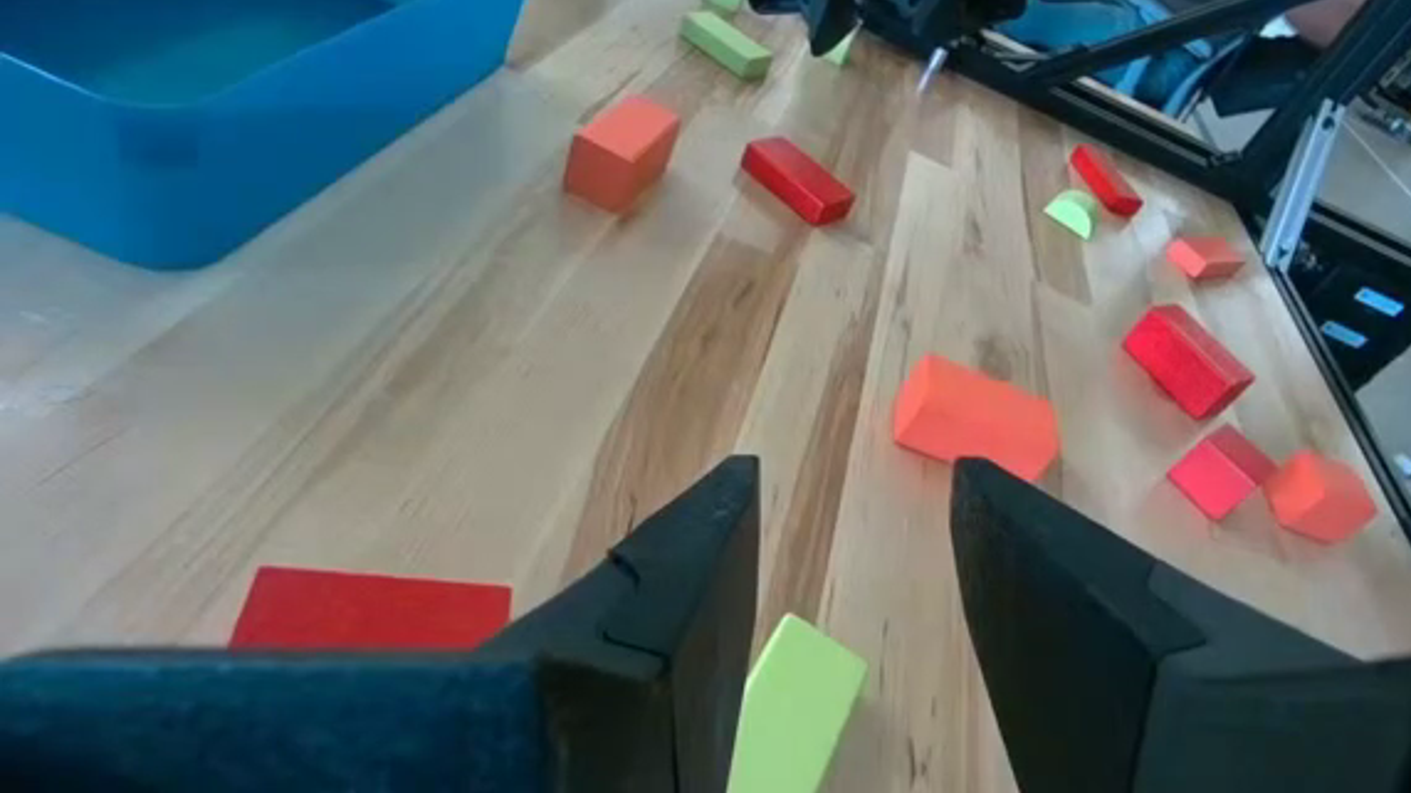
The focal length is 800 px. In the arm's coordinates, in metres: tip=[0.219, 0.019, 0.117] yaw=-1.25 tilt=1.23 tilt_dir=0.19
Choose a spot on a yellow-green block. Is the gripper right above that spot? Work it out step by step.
Yellow-green block: at (796, 695)
Spot straight below the gripper: below the image
Offset right in the image: about 0.035 m
Offset up in the image: about 0.037 m
Image right, in the arm's axes = (cos(yaw), sin(yaw)) = (cos(-1.25), sin(-1.25)) = (0.315, -0.949)
Image up, in the arm's axes = (-sin(yaw), cos(yaw)) = (0.949, 0.315)
Move = offset right * image right + offset up * image up = 0.035 * (0.315, -0.949) + 0.037 * (0.949, 0.315) = (0.046, -0.022) m
Goal = tip + move = (0.219, 0.019) + (0.046, -0.022) = (0.265, -0.003) m
Distance to move = sqrt(0.046^2 + (-0.022)^2) = 0.051 m
Lined up (within 0.02 m)? 0.051 >= 0.02, so no
